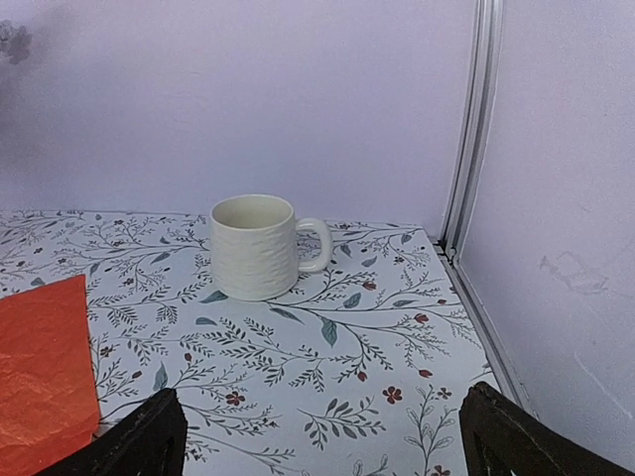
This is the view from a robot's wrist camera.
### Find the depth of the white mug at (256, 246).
Approximately 318 millimeters.

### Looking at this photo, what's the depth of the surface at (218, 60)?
Approximately 413 millimeters.

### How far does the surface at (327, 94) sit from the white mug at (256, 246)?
Approximately 246 millimeters.

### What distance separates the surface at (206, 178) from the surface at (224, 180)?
Approximately 29 millimeters.

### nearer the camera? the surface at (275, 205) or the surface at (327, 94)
The surface at (275, 205).

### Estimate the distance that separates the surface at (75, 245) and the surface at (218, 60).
Approximately 345 millimeters.

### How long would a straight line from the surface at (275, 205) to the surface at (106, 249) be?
Approximately 263 millimeters.

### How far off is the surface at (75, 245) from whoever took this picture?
Approximately 421 millimeters.

